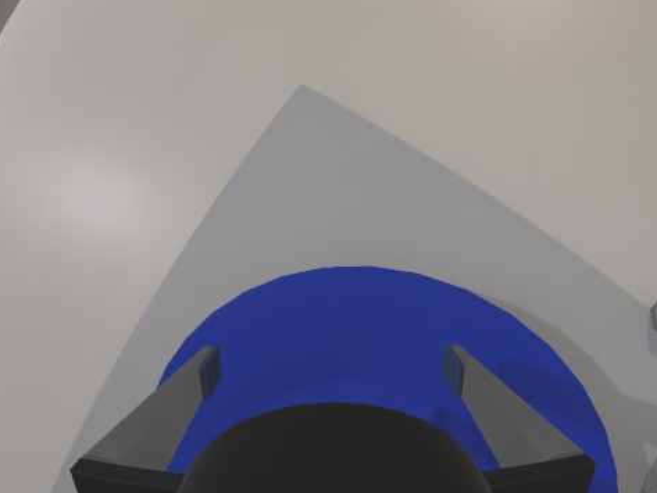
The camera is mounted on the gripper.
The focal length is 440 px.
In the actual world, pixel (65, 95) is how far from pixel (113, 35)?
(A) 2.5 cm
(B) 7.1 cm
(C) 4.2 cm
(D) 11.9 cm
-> B
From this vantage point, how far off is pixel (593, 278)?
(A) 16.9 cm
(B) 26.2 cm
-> A
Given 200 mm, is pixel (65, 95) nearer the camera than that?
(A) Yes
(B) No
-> B
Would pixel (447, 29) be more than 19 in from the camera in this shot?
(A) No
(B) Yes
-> A
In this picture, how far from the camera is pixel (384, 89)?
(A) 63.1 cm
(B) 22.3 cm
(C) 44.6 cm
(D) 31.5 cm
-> B
